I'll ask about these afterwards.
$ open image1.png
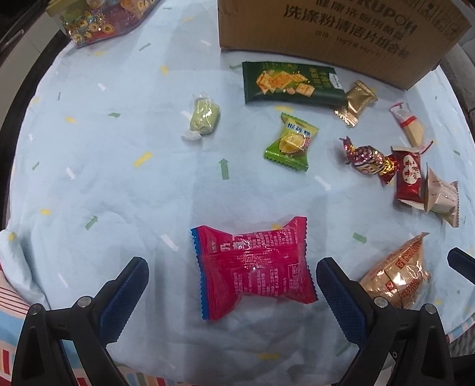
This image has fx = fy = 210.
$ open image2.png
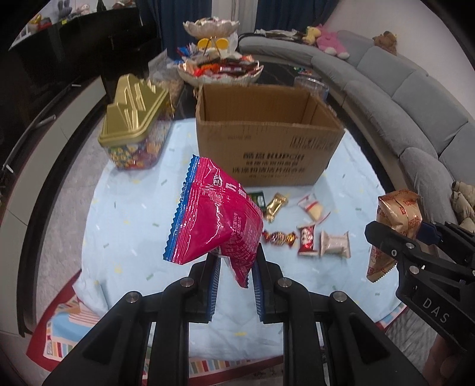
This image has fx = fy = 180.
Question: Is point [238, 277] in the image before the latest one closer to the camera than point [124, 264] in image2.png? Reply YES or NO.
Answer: YES

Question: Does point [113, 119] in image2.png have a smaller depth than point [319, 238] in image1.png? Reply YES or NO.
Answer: NO

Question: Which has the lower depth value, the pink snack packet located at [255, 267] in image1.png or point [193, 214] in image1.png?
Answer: the pink snack packet located at [255, 267] in image1.png

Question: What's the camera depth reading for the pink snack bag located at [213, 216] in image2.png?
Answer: about 3.3 inches

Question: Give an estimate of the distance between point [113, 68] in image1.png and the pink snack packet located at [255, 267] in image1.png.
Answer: about 9.0 inches

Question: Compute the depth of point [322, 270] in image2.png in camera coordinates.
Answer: about 10.8 inches

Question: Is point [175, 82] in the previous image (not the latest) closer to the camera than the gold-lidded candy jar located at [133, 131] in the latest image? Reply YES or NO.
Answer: YES

